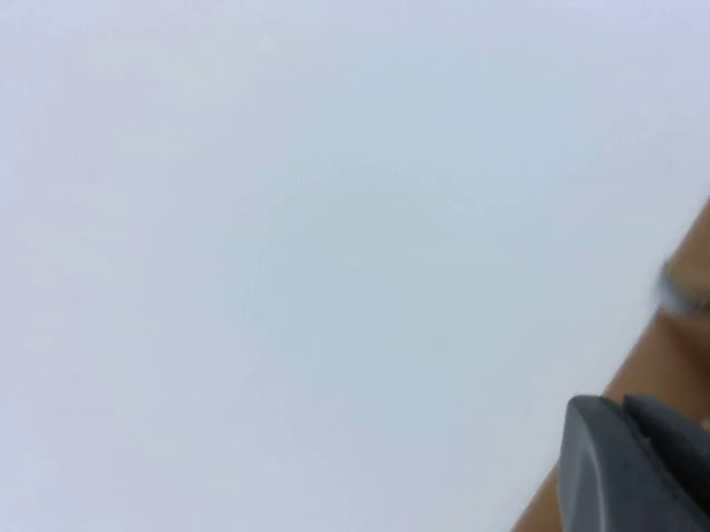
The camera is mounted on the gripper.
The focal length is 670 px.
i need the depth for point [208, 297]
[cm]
About 52.8 cm.

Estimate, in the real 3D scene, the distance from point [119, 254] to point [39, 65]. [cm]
Close to 14.2 cm.

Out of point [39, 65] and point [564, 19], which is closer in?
The nearer one is point [39, 65].

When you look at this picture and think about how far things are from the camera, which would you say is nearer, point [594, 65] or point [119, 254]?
Going with point [119, 254].

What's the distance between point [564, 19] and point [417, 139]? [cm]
Around 17.3 cm.

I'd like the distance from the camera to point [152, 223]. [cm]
50.9 cm from the camera.

